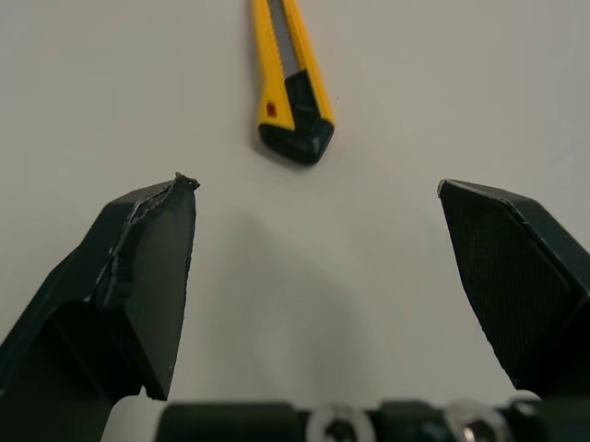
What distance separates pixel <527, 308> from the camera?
63 mm

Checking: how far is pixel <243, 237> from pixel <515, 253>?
91 mm

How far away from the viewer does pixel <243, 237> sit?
135 mm

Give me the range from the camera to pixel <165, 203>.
73 mm

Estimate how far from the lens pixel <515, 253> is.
66 mm

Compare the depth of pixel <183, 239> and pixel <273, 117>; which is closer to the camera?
pixel <183, 239>

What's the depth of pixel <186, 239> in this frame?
88 mm

